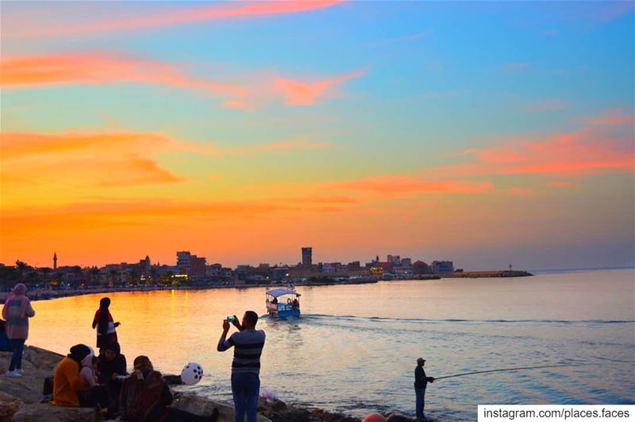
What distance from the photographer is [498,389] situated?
3023cm

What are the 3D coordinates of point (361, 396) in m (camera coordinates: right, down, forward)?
(2.08, 8.75, 28.70)

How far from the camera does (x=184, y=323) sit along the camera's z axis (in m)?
78.8

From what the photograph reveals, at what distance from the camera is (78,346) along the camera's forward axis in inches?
427

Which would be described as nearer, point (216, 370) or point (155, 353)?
point (216, 370)

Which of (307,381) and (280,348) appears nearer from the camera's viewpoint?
(307,381)

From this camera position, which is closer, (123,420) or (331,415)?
(123,420)

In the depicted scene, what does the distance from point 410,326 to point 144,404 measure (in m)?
60.3

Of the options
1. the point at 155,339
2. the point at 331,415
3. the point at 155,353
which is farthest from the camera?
the point at 155,339

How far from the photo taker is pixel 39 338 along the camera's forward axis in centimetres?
5875

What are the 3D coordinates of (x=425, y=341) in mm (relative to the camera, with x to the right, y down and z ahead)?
(9452, 11356, 52938)

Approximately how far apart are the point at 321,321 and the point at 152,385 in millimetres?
67765

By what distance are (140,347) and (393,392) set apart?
1129 inches

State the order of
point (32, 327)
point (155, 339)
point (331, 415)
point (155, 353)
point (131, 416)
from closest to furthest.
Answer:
point (131, 416)
point (331, 415)
point (155, 353)
point (155, 339)
point (32, 327)

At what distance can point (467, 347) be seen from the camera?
1889 inches

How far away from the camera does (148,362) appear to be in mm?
9984

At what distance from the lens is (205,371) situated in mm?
36719

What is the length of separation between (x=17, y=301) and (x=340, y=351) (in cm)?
3375

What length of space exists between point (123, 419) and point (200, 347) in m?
41.4

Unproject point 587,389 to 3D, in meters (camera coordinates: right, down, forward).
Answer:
(13.22, 8.73, 29.67)

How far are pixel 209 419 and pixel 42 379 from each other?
8026mm

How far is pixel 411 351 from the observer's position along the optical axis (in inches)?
1805

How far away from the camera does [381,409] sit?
1002 inches
